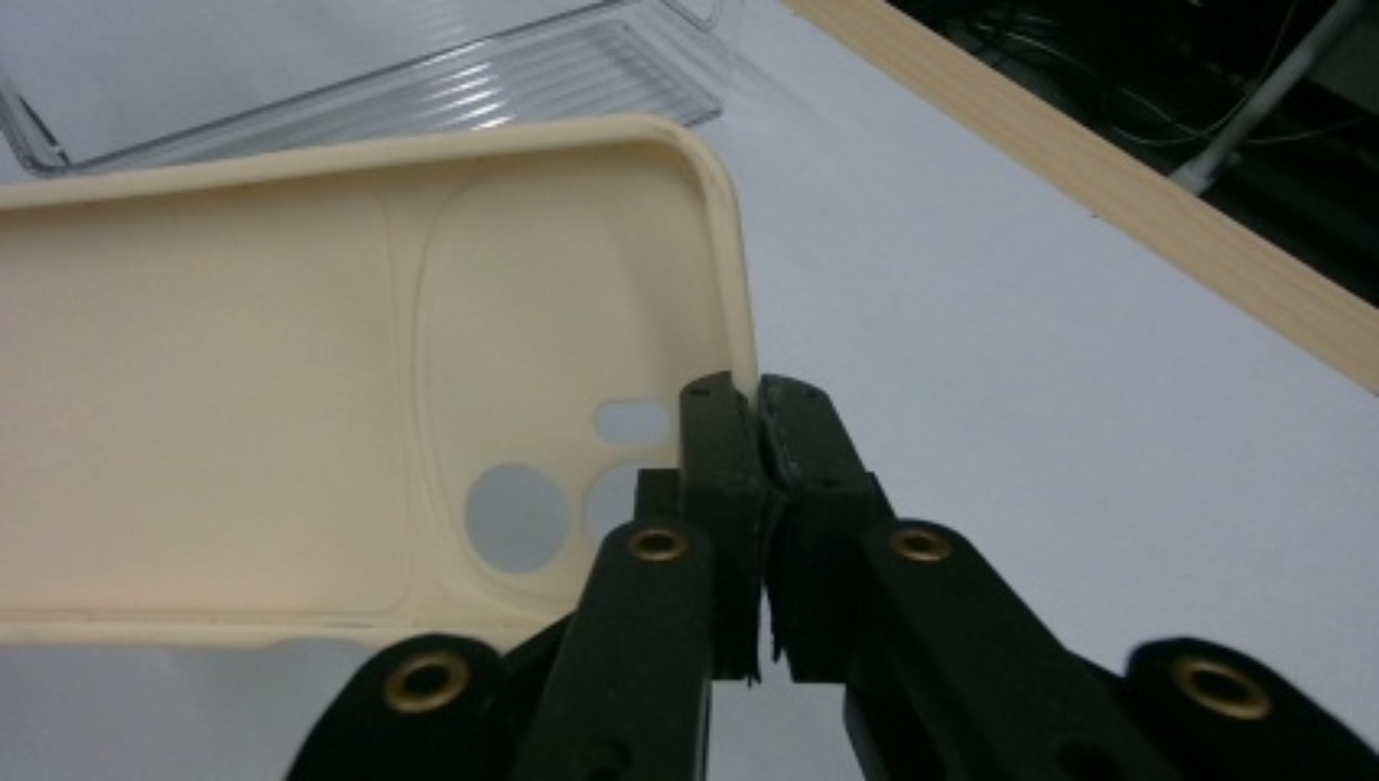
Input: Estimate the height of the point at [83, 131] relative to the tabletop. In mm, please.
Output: 0 mm
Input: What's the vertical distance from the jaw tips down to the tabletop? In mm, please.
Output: 113 mm
